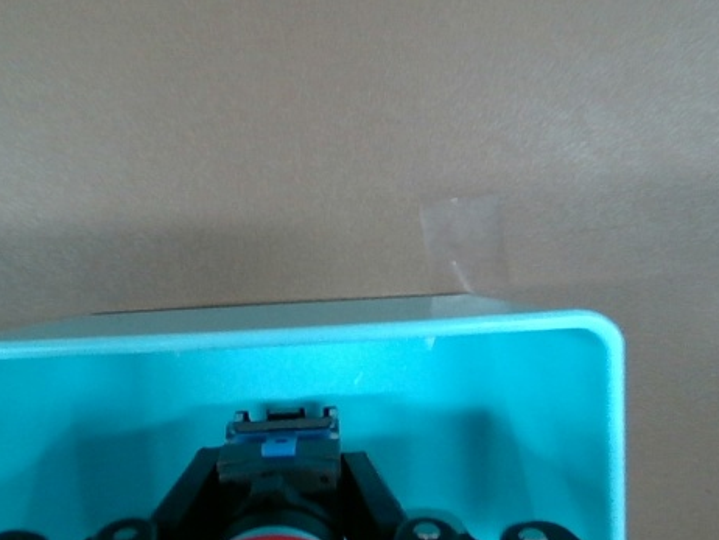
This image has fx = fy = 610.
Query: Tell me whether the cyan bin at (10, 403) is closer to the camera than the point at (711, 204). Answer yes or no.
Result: Yes.
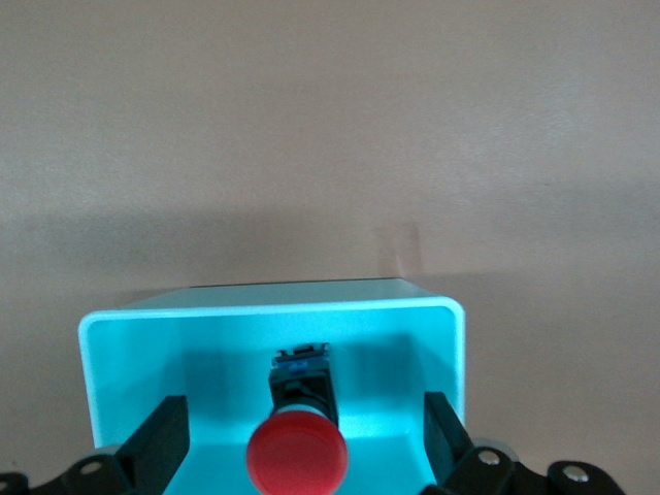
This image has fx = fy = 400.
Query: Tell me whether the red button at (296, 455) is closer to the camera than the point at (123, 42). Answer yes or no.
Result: Yes.
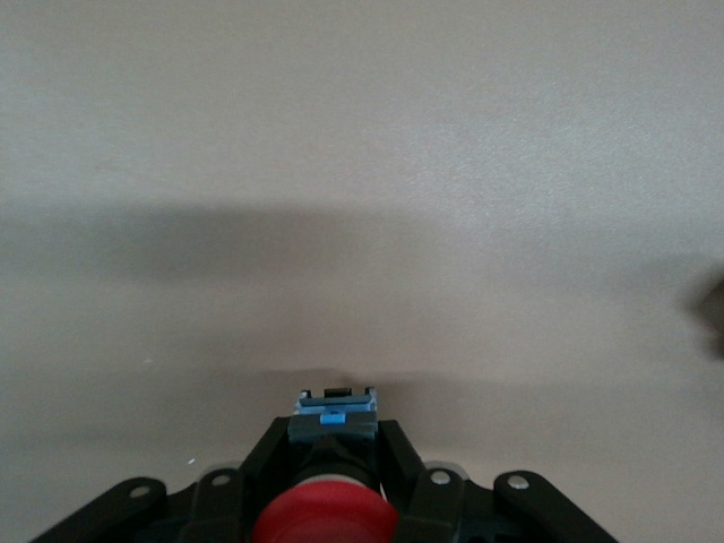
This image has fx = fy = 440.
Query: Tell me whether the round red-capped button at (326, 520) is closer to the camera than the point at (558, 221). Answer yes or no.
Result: Yes.
